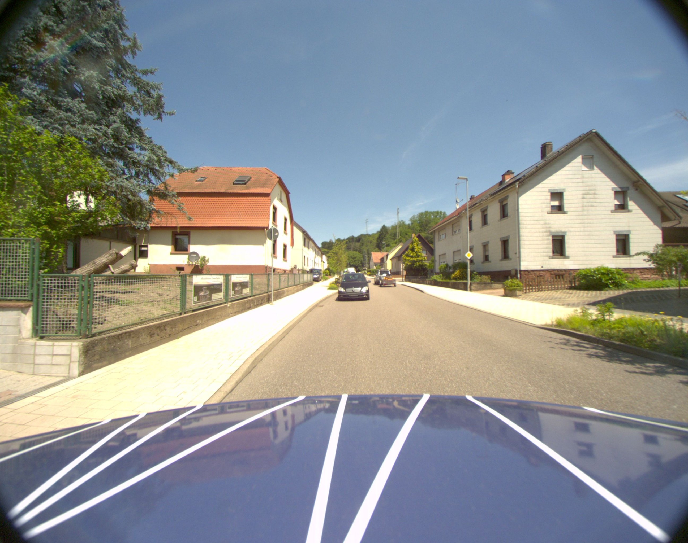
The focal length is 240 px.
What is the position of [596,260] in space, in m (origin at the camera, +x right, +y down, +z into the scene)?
(16.97, -0.91, 16.34)

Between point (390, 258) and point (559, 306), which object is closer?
point (559, 306)

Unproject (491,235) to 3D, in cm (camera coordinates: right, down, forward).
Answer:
(1195, -317, 1972)

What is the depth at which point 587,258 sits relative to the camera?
53.5 feet

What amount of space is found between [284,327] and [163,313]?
9.53 ft

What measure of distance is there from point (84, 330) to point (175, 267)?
17258 mm

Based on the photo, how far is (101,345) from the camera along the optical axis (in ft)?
12.3

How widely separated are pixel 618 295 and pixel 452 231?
16783mm

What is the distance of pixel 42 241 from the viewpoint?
355 cm

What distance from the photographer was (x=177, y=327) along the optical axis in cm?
508

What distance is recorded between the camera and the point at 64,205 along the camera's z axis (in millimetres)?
3743

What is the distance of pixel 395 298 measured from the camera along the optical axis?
49.6ft

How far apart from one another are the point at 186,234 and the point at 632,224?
31.7 metres

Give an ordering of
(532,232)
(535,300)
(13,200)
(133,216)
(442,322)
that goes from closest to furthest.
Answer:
(13,200) < (442,322) < (133,216) < (535,300) < (532,232)

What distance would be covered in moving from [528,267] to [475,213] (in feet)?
25.5

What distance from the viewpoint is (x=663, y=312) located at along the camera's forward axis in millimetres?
8006

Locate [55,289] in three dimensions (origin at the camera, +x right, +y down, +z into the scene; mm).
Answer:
(-3857, 201, 3216)

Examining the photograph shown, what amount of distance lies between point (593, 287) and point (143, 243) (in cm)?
2912

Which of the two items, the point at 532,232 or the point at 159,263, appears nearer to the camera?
the point at 532,232

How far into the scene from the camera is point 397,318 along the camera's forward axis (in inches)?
336

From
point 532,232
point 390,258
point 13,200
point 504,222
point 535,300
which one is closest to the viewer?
point 13,200

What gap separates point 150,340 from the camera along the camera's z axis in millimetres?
4386

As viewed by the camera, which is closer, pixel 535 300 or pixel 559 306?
pixel 559 306
